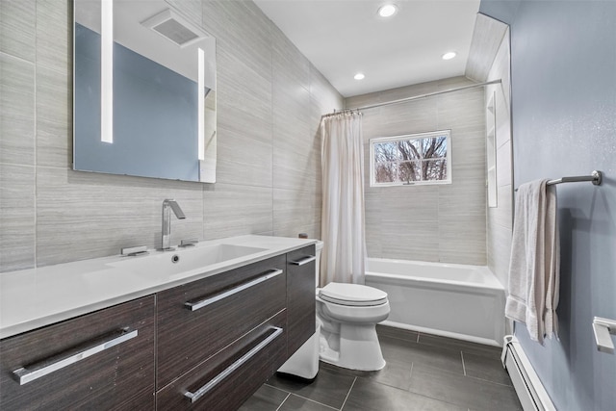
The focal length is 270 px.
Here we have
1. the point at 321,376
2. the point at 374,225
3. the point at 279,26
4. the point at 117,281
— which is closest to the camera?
the point at 117,281

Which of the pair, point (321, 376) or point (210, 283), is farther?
point (321, 376)

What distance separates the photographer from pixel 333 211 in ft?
8.59

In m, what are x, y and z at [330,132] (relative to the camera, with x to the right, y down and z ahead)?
(0.23, -0.74, 2.71)

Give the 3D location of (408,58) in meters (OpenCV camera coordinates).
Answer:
(0.98, -1.43, 2.60)

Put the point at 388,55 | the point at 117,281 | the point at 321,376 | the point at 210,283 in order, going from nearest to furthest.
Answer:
the point at 117,281, the point at 210,283, the point at 321,376, the point at 388,55

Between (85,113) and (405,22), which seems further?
(405,22)

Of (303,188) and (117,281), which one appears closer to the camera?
(117,281)

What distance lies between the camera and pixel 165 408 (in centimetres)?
72

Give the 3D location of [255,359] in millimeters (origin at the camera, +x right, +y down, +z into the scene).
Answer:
(-205, 600, 1042)

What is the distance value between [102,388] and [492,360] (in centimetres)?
238

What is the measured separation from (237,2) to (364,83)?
1.79 metres

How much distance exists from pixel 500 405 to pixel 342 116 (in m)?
2.45

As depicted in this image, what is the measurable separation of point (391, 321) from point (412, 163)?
182cm

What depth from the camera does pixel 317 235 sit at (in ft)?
9.12

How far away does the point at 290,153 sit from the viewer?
7.65 ft

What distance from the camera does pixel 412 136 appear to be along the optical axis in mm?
3178

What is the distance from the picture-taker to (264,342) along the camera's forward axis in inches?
42.5

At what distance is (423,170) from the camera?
10.4ft

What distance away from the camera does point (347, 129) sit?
8.63ft

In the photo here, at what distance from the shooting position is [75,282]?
72cm

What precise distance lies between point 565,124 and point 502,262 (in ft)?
4.76

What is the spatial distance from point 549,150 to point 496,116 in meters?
1.28
